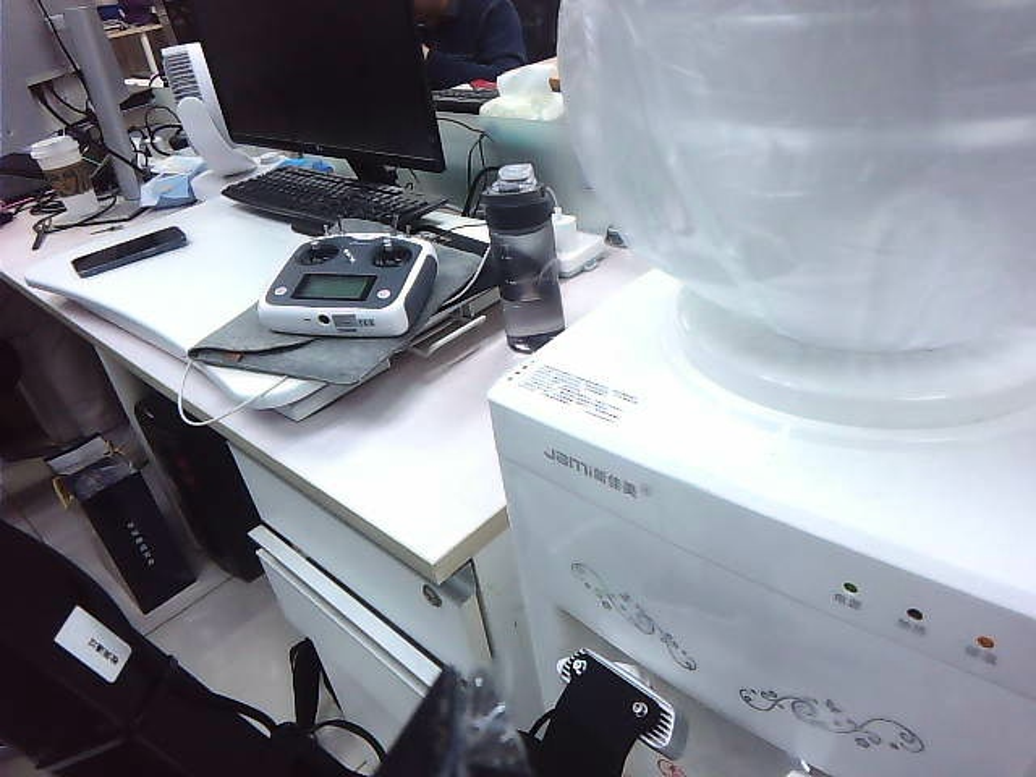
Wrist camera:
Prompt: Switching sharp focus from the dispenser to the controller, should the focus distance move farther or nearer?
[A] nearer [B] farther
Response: [B] farther

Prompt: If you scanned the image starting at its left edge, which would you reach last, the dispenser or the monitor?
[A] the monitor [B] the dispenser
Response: [B] the dispenser

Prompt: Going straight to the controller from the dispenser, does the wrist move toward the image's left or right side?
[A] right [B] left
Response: [B] left

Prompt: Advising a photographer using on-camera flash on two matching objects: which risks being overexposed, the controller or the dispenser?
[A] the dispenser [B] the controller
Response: [A] the dispenser

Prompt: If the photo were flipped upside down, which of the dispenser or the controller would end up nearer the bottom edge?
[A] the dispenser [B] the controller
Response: [B] the controller

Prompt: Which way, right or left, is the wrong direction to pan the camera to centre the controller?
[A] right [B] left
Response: [A] right

